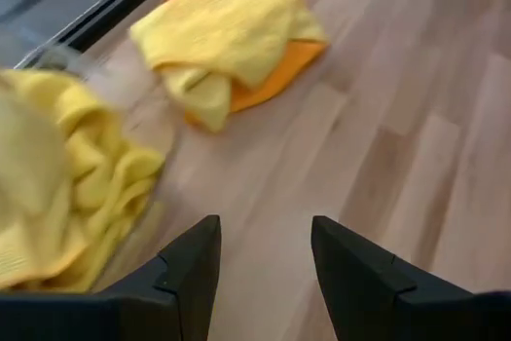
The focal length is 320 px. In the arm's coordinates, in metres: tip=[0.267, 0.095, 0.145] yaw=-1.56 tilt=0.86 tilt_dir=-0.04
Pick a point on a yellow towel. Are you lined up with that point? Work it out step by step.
Yellow towel: pixel (227, 48)
Going straight down, the gripper lands at: (244, 299)
Gap right in the picture ≈ -0.018 m
Gap up in the picture ≈ 0.216 m
Picture right, in the arm's axes = (cos(yaw), sin(yaw)) = (cos(-1.56), sin(-1.56)) = (0.011, -1.000)
Picture up, in the arm's axes = (-sin(yaw), cos(yaw)) = (1.000, 0.011)
Move = gap right × picture right + gap up × picture up = -0.018 × (0.011, -1.000) + 0.216 × (1.000, 0.011) = (0.216, 0.020) m
New position = tip + move = (0.267, 0.095) + (0.216, 0.020) = (0.483, 0.115) m
Length of the move = √(0.216² + 0.020²) = 0.217 m
Lined up (within 0.02 m)? 0.217 ≥ 0.02, so no
